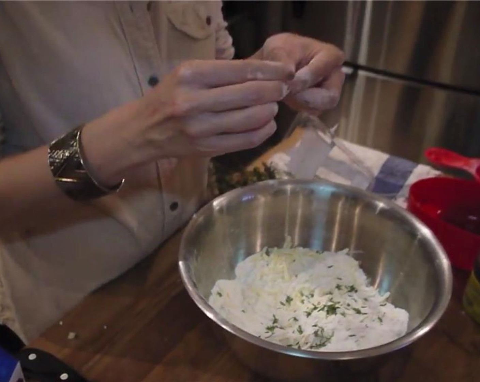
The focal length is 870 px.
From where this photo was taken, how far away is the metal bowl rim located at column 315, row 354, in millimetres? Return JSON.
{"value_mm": 691}

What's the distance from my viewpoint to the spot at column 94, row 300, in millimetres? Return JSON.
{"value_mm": 832}

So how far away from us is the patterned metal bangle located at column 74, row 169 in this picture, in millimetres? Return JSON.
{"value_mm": 737}

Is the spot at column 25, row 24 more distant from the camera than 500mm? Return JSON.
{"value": true}

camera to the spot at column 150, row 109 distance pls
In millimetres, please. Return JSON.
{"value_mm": 711}

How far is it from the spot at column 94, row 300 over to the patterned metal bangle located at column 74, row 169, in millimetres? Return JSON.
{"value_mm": 156}

